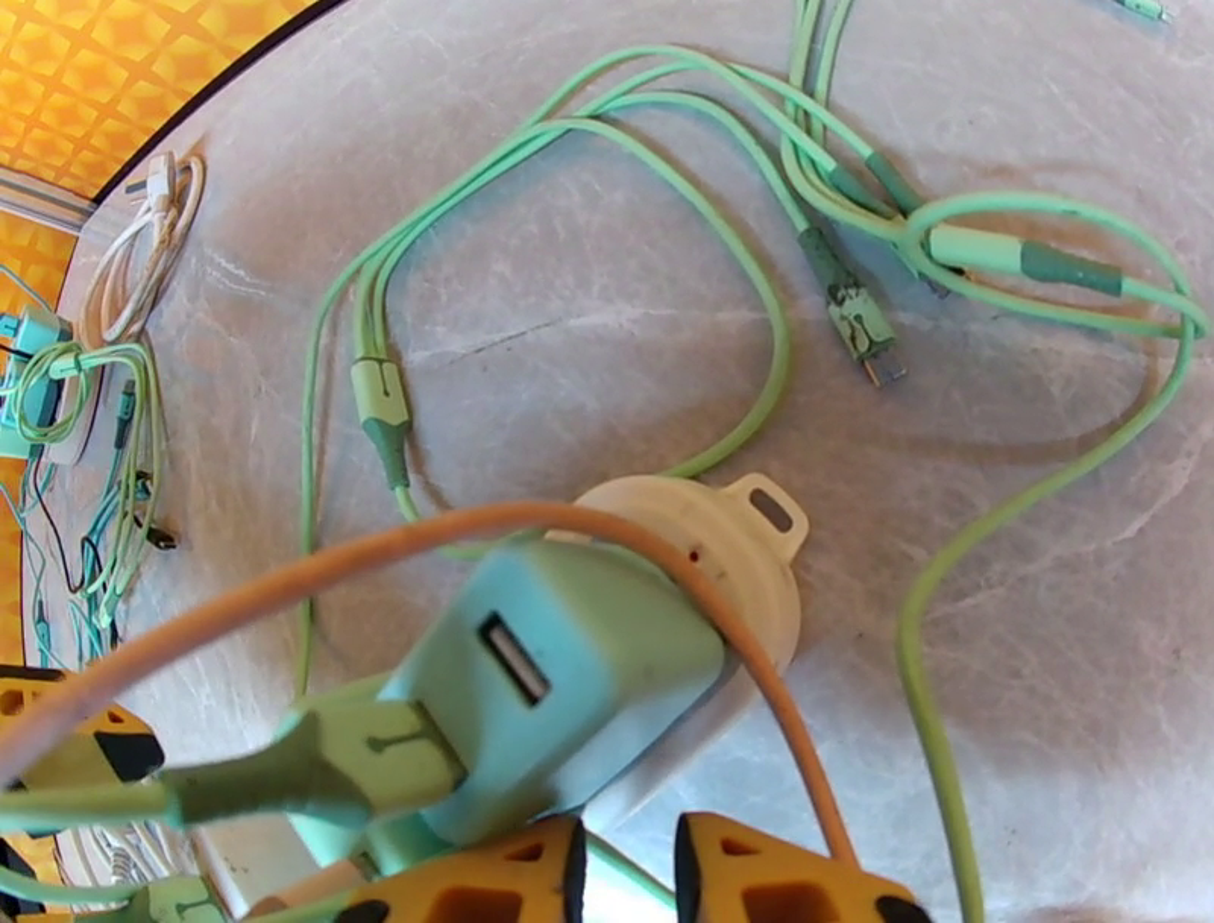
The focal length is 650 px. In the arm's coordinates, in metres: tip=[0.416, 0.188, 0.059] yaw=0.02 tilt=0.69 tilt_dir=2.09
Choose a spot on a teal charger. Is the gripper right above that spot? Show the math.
Teal charger: at (566, 655)
Going straight down, the gripper lands at: (723, 739)
Offset right in the image ≈ 0.001 m
Offset up in the image ≈ 0.028 m
Image right, in the arm's axes = (cos(yaw), sin(yaw)) = (cos(0.02), sin(0.02)) = (1.000, 0.020)
Image up, in the arm's axes = (-sin(yaw), cos(yaw)) = (-0.020, 1.000)
Move = offset right * image right + offset up * image up = 0.001 * (1.000, 0.020) + 0.028 * (-0.020, 1.000) = (0.000, 0.028) m
Goal = tip + move = (0.416, 0.188) + (0.000, 0.028) = (0.416, 0.216) m
Length of the move = sqrt(0.000^2 + 0.028^2) = 0.028 m
Lined up (within 0.02 m)? 0.028 >= 0.02, so no
